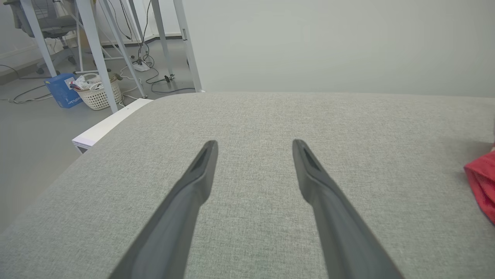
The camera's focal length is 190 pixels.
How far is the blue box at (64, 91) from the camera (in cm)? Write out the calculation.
Actual size ≈ 20.6 cm
Endpoints: (58, 75), (70, 107)
Size in the image = √((70 − 58)² + (107 − 75)²) = 34 px
Depth = focal length × actual size / size in the image = 190 × 20.6 / 34 = 115.1 cm
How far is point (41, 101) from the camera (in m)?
1.378
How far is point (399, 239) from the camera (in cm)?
15.4
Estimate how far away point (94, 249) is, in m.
0.169
